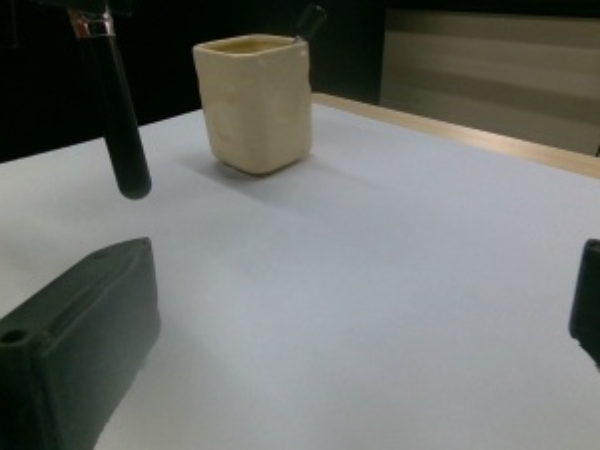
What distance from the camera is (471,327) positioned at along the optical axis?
0.736 ft

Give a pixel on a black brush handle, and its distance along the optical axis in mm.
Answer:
(116,116), 210 mm

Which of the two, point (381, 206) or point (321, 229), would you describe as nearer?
point (321, 229)

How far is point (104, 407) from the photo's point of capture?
0.072 m

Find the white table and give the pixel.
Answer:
(381, 247)

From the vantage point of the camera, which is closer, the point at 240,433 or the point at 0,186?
the point at 240,433

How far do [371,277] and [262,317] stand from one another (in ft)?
0.234

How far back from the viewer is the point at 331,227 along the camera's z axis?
0.318 meters

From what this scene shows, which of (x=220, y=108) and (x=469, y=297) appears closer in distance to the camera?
(x=469, y=297)

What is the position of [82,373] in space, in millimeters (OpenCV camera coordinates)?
(-32, 22, 66)

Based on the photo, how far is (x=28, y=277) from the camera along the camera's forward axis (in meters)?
0.295

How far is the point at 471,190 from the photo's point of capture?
13.78 inches

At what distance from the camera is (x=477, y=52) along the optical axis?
142.3 cm

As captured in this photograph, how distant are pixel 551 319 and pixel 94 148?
18.74 inches

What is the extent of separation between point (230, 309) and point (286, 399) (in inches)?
2.78

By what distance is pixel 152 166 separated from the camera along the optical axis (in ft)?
1.447

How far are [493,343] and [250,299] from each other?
0.136 m

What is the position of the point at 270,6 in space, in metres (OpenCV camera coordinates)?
(-0.065, -0.481, 0.954)

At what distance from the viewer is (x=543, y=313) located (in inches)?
8.96

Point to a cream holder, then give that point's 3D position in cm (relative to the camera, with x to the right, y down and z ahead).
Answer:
[256,104], at (-3.6, -10.0, 36.1)
